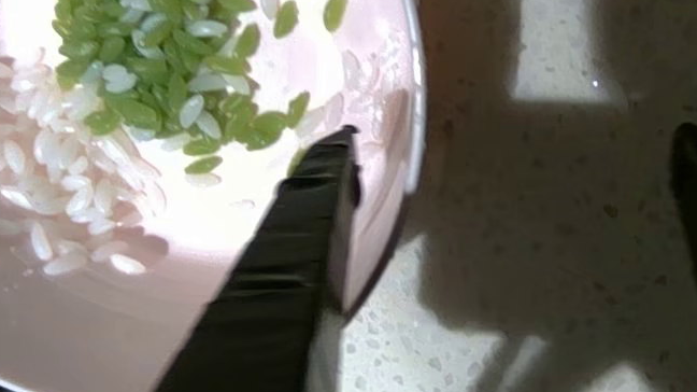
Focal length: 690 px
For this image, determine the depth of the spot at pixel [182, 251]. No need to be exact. About 18 cm from the camera.
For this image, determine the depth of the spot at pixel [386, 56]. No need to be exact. About 15 cm from the camera.
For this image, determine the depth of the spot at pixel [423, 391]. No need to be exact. About 18 cm from the camera.
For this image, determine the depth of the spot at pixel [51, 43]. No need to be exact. About 17 cm from the camera.
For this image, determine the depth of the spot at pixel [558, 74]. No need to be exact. About 14 cm from the camera.
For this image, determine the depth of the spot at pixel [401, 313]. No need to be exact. About 17 cm from the camera.
